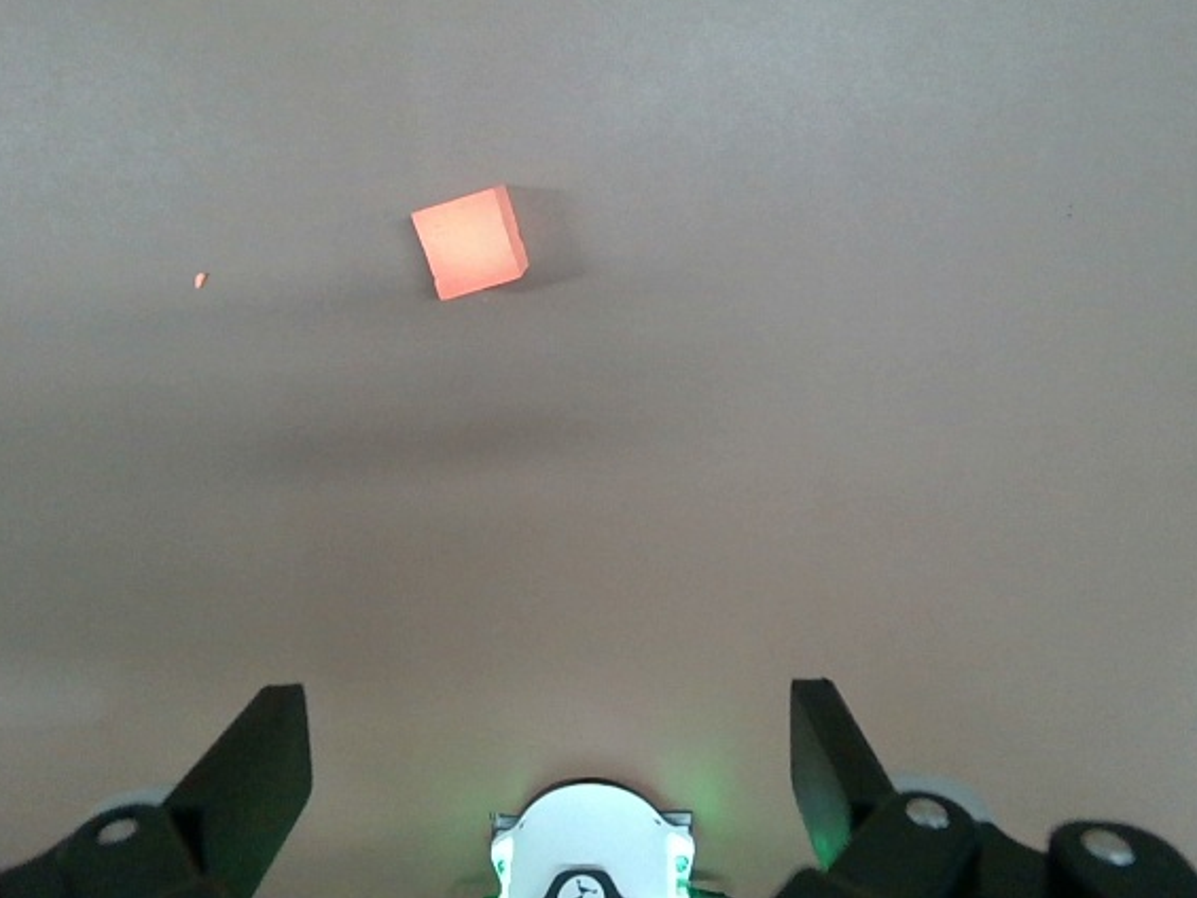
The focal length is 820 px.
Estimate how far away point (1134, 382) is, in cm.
63.1
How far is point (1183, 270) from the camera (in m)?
0.605
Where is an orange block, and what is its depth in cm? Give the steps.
Pixel: (469, 234)
Opposite edges: (426, 257), (517, 229)
Size in pixels = √((517 − 426)² + (257 − 229)²) = 95 px
Physical size ≈ 6.5 cm
Distance = focal length × physical size ÷ size in pixels = 820 × 6.5 ÷ 95 = 56.1 cm
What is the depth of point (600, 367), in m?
0.643
